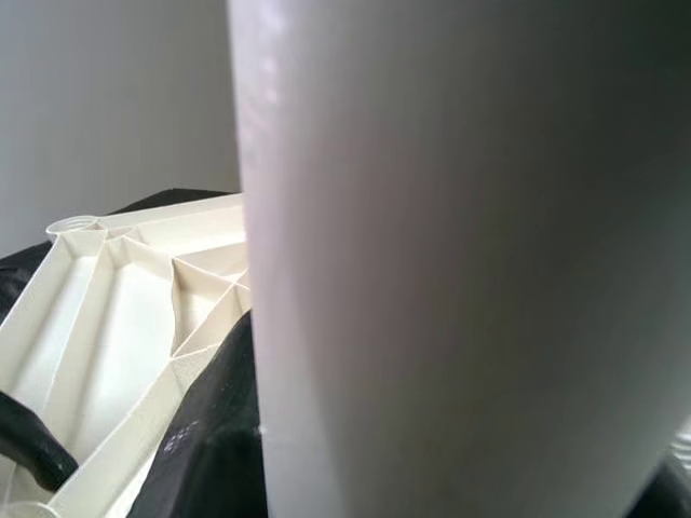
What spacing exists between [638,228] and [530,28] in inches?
1.12

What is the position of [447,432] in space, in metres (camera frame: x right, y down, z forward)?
(0.015, 0.026, 0.064)

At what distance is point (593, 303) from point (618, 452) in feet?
0.090

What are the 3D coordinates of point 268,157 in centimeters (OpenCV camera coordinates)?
(-1.2, -1.5, 6.8)

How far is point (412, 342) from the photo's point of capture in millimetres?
62

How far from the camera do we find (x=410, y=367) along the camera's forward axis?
0.062 meters

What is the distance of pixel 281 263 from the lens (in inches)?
2.71

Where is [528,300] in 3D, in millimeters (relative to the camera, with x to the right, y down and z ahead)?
(24, 6, 58)

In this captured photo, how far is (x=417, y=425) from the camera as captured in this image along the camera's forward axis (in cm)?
6.4

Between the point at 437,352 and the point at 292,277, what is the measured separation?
2.4 centimetres

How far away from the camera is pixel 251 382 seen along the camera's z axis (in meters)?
0.073

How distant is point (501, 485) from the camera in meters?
0.068

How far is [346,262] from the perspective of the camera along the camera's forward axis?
61 millimetres

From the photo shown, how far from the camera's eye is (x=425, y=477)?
0.219 feet

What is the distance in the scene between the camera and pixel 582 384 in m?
0.062

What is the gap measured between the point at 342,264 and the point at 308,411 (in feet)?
0.079
